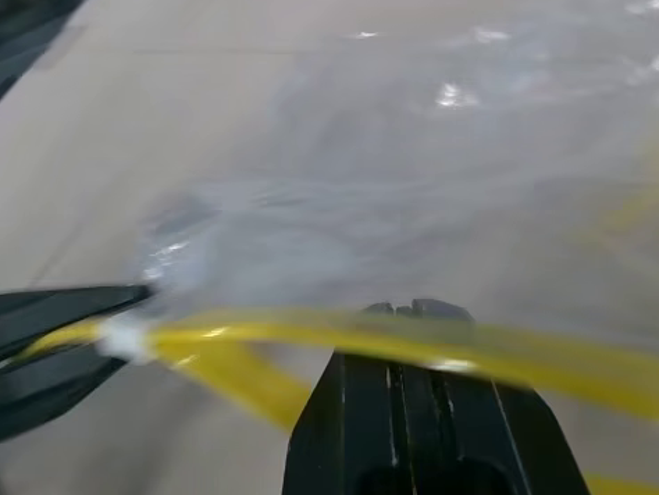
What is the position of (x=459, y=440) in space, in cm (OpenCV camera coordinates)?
(1.5, 2.2, 6.0)

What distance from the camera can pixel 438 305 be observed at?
0.284 ft

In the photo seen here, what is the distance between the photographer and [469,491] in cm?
6.0

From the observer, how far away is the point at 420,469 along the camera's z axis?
0.061 m

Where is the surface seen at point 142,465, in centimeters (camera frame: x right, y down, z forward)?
(-6.2, 7.2, 17.9)

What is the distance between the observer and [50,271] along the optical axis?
1.003 feet

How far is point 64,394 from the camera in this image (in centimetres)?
14.4

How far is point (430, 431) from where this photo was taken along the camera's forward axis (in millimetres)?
63

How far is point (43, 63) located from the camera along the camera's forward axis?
22.12 inches

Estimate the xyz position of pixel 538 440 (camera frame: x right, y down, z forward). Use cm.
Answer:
(2.4, 2.2, 6.1)

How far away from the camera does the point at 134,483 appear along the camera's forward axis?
17.7cm

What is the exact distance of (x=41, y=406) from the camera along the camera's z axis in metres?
0.143
